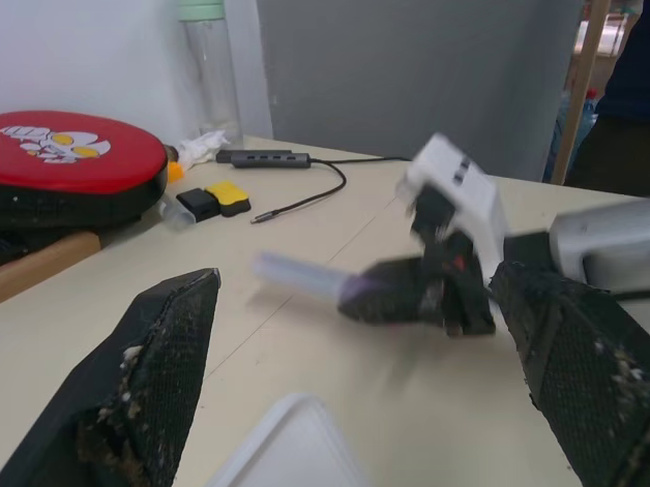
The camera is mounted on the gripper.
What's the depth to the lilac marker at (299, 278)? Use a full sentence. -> The distance from the camera to the lilac marker at (299, 278) is 30.0 cm.
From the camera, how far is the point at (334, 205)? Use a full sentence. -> The photo places the point at (334, 205) at a depth of 50.2 cm.
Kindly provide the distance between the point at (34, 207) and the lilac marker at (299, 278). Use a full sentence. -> The estimated distance from the lilac marker at (299, 278) to the point at (34, 207) is 27.0 cm.
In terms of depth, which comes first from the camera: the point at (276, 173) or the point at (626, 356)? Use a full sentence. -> Looking at the point at (276, 173) and the point at (626, 356), the camera sits closer to the point at (626, 356).
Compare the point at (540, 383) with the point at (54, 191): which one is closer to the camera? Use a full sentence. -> Weighing the point at (540, 383) against the point at (54, 191) for camera distance, the nearer is the point at (540, 383).
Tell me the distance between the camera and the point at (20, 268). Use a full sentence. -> From the lens, the point at (20, 268) is about 38.4 cm away.
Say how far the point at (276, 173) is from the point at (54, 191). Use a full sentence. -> The point at (276, 173) and the point at (54, 191) are 30.0 cm apart.
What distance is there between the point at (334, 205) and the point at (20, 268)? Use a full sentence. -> In the real scene, the point at (334, 205) and the point at (20, 268) are separated by 33.3 cm, point to point.
